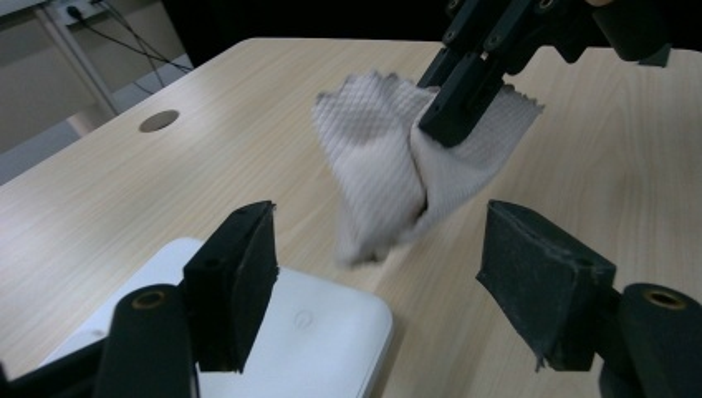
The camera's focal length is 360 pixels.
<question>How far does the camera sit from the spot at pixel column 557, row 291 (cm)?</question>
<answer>The camera is 6.9cm from the spot at pixel column 557, row 291.</answer>
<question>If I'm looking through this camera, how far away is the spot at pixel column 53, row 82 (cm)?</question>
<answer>Roughly 129.1cm from the viewpoint.</answer>
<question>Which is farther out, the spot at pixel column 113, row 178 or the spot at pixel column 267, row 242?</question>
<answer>The spot at pixel column 113, row 178, it's more distant.</answer>
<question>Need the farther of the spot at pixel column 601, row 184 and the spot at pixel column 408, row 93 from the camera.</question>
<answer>Probably the spot at pixel column 601, row 184.</answer>
